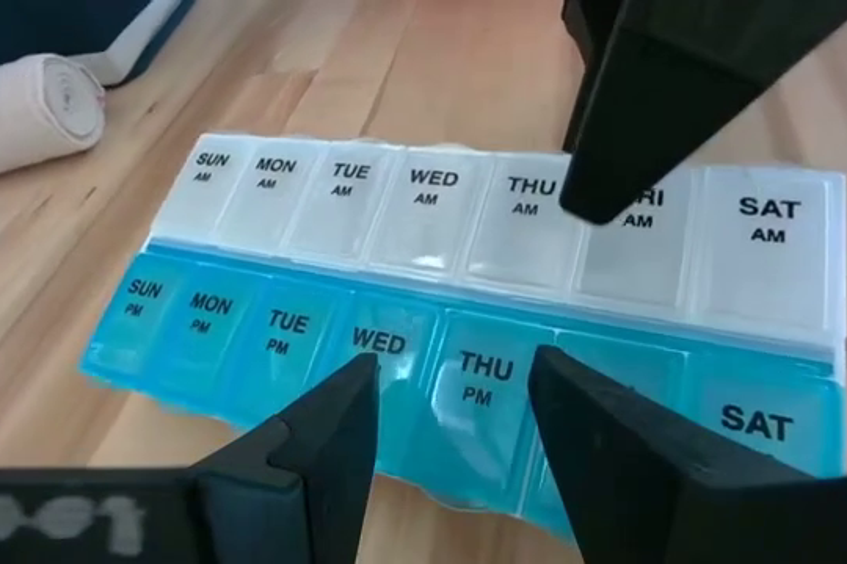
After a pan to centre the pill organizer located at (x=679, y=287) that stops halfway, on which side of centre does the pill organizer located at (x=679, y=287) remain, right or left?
right
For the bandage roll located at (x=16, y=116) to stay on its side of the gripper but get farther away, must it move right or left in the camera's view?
left
